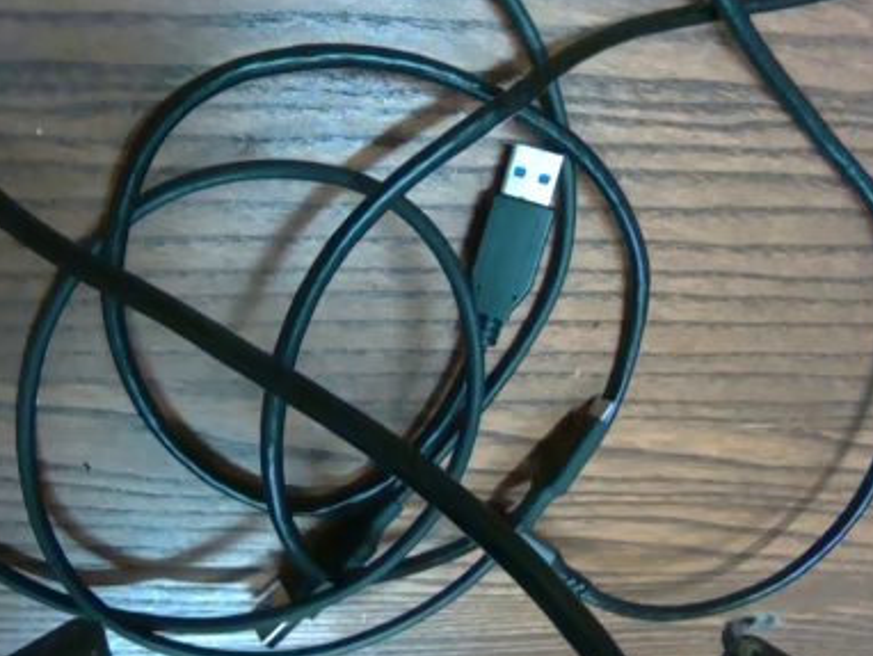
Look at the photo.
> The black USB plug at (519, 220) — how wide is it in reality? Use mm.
about 15mm
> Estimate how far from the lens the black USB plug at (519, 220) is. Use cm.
about 17.6cm
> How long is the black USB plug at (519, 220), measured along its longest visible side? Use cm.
about 4.7cm
